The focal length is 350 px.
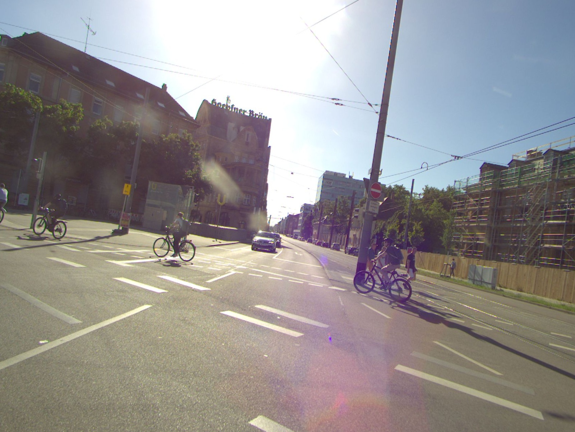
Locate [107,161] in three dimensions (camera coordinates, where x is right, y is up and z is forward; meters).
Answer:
(-19.12, 5.57, 38.57)

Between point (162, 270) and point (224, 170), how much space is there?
195ft

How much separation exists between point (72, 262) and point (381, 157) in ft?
35.5

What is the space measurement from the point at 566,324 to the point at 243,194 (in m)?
53.9

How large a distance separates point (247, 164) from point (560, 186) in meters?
44.5

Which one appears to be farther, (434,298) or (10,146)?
(10,146)

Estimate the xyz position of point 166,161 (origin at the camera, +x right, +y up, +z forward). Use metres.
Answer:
(-13.96, 6.05, 41.83)

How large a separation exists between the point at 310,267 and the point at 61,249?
37.6ft

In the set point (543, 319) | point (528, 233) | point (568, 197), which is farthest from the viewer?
point (528, 233)

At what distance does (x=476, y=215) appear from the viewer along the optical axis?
146 ft

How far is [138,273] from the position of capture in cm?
894

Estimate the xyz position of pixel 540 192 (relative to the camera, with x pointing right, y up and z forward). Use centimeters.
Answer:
(2535, 224, 3472)

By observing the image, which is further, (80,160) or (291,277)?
(80,160)

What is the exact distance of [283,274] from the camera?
13467mm

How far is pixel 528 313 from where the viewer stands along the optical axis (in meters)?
13.6

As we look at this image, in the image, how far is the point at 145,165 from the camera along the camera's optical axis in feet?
135

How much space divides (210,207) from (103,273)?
202ft

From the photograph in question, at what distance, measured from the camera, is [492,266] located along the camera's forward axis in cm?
3087

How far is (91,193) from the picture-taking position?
45923 millimetres

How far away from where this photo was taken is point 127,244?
1770cm

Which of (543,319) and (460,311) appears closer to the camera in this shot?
(460,311)

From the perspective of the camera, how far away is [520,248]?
36421mm

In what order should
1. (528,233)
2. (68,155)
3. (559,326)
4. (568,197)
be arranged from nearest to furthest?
(559,326), (568,197), (528,233), (68,155)
